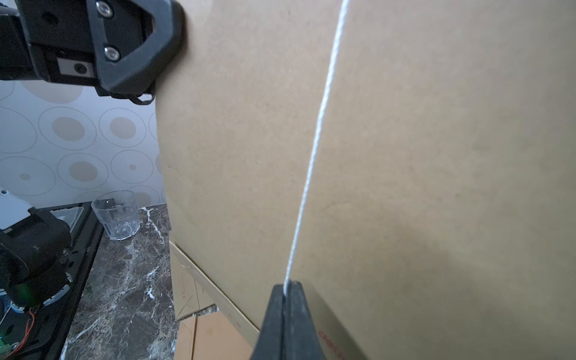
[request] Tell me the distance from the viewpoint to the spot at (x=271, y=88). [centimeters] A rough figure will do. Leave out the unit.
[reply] 9
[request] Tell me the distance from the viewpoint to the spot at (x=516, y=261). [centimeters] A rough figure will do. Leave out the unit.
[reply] 6
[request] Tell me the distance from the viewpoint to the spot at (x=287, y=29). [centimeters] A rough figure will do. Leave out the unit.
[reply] 8
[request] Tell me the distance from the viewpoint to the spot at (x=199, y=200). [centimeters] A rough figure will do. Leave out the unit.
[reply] 14
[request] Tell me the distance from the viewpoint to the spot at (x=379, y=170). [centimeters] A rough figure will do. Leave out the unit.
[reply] 7
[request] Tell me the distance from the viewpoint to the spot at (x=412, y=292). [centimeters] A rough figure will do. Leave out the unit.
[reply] 8
